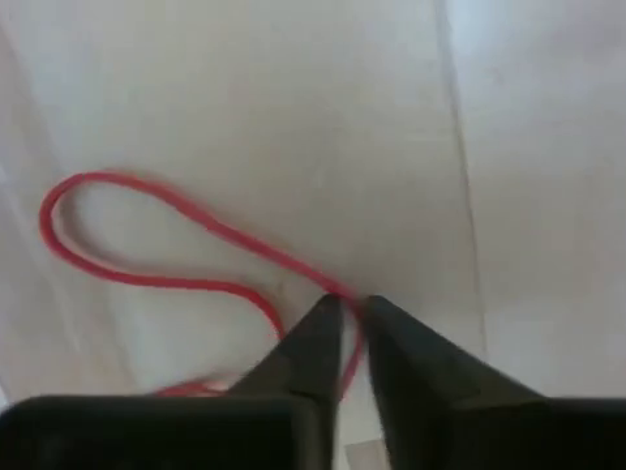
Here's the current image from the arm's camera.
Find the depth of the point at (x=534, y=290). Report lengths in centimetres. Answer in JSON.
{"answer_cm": 10}
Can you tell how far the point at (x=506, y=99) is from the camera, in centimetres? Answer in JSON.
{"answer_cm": 9}
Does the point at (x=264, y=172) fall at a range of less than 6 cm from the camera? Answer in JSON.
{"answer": false}
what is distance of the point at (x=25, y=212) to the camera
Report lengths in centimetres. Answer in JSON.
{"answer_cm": 10}
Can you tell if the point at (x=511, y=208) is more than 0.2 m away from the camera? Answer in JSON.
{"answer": false}
